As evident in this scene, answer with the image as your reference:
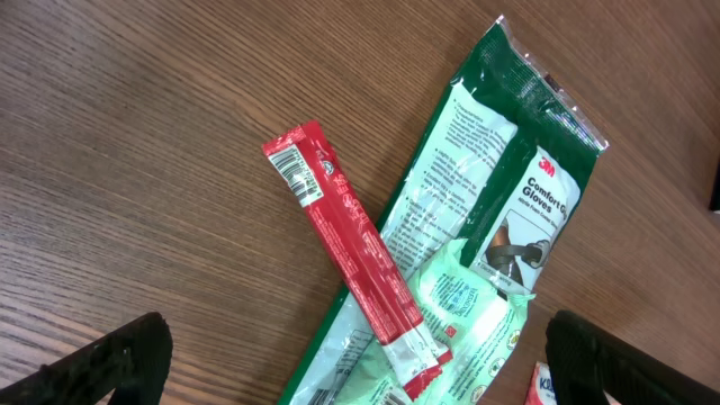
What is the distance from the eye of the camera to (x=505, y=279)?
234mm

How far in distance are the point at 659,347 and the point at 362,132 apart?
35.7 centimetres

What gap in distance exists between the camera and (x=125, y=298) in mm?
175

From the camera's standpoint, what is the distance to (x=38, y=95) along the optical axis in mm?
154

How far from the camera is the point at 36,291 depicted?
0.162 meters

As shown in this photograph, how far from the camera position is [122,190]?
0.169m

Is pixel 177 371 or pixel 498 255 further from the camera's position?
pixel 498 255

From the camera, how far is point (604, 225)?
0.294 meters

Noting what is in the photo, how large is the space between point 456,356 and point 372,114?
14.4 centimetres

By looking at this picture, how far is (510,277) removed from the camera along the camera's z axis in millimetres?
235

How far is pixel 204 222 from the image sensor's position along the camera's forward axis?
0.603 feet

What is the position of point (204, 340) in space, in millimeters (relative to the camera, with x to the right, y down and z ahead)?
(-82, 72, 191)

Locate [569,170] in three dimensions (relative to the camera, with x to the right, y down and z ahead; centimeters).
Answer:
(14.5, -2.3, 25.2)

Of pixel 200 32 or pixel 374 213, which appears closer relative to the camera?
pixel 200 32

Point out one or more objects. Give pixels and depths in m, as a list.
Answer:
- pale green packet (460, 326): 0.203 m
- thin red stick sachet (349, 259): 0.189 m
- dark green glove pack (506, 203): 0.233 m

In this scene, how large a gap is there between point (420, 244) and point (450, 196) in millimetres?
35

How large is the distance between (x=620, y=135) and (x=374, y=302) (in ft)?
0.812

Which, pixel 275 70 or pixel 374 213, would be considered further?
pixel 374 213
